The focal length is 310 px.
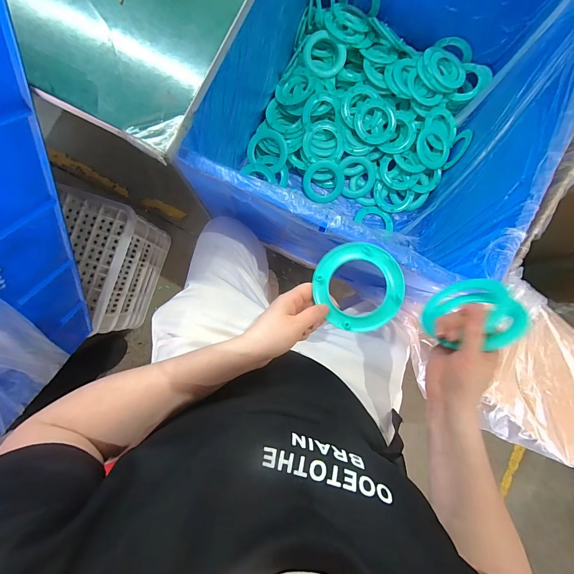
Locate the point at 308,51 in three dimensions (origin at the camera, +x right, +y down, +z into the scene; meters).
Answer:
(0.054, -0.587, 0.769)

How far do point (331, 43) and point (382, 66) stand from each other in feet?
0.476

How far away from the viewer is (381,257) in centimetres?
36.7

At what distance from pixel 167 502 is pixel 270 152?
76.4cm

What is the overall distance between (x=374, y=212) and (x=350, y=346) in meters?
0.433

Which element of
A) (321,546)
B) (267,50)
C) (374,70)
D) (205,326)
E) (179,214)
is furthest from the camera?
(179,214)

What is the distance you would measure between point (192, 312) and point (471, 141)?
76.8cm

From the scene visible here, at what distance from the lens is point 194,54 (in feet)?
1.264

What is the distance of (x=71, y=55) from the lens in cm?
37.5

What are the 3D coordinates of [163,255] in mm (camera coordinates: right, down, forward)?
(-422, -108, 1057)

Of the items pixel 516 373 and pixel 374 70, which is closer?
pixel 516 373

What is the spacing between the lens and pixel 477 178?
0.648 metres

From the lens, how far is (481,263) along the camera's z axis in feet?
1.585

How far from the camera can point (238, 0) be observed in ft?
1.277

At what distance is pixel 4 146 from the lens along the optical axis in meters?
0.384

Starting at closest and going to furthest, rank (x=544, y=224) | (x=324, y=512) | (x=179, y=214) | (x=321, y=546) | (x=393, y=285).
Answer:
1. (x=321, y=546)
2. (x=324, y=512)
3. (x=393, y=285)
4. (x=544, y=224)
5. (x=179, y=214)

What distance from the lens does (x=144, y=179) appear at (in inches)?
42.67

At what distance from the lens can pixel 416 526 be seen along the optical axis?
8.41 inches

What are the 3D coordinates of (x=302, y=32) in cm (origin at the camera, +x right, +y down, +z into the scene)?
(3.9, -63.2, 76.6)

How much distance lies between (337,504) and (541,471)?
145.5cm

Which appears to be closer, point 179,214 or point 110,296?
point 110,296

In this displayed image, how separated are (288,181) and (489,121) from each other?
0.492 meters

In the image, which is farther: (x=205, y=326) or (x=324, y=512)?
(x=205, y=326)
